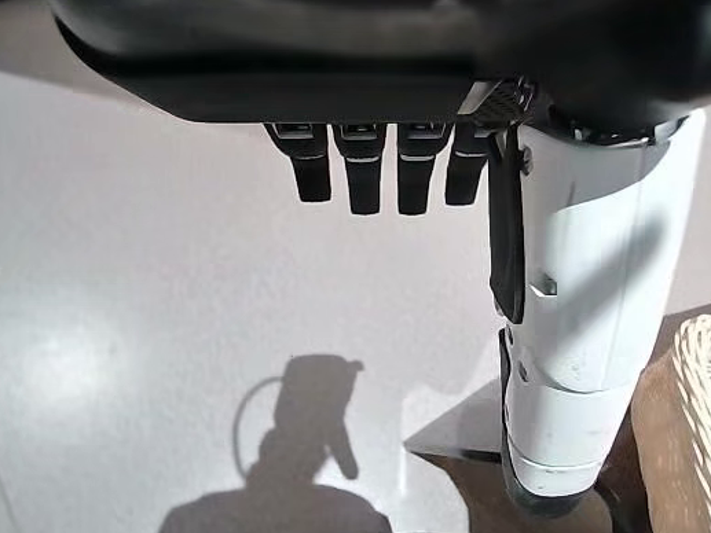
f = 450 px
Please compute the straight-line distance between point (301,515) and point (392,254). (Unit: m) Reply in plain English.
The distance from point (301,515) to point (392,254) is 0.373 metres.
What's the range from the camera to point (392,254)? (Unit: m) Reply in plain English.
From the viewpoint of this photo, point (392,254) is 0.715 metres away.
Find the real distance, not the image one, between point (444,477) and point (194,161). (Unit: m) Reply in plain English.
As the crow flies, point (444,477) to point (194,161) is 0.606 metres.
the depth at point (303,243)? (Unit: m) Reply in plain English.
Point (303,243) appears at a camera distance of 0.707 metres.
